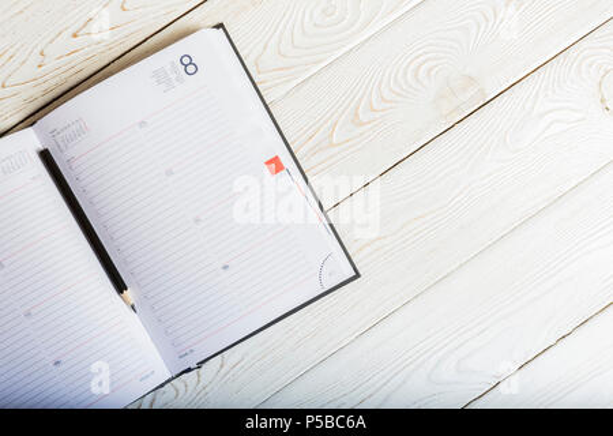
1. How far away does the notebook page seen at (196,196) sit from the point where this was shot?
20.7 in
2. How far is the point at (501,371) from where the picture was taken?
22.3 in
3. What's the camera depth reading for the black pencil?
20.3 in
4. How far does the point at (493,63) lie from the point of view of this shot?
22.1 in
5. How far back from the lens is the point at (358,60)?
21.8 in
